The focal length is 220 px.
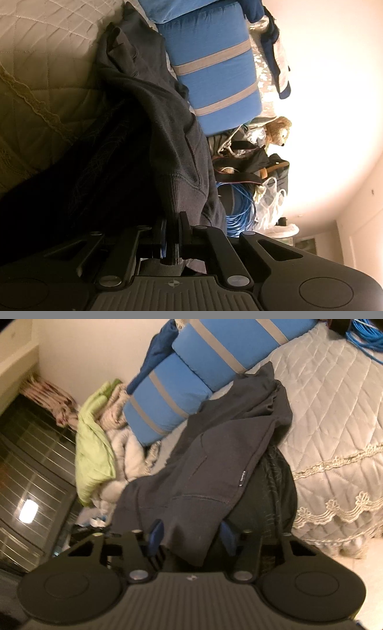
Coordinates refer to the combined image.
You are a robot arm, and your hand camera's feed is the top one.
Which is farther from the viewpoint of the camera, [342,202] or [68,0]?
[342,202]

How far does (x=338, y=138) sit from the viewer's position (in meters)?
1.54

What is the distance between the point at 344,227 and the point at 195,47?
3.64 meters

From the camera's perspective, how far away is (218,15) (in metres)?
0.61

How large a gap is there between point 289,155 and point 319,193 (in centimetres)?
102.3

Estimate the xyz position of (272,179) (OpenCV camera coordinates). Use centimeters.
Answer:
(52.3, 14.8, 130.9)

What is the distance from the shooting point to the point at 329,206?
264.3 cm

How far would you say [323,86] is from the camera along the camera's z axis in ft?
3.85

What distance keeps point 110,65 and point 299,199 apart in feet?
8.76

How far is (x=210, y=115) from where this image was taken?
0.90 m

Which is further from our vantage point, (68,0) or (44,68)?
(68,0)

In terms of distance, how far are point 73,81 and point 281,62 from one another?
0.90 metres

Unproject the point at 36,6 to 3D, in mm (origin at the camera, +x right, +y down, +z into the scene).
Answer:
(-173, -181, 158)

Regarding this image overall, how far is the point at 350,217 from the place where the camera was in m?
2.54

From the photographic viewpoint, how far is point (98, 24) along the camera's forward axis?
0.29 metres

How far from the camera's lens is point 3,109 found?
0.14 metres

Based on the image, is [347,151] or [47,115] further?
[347,151]
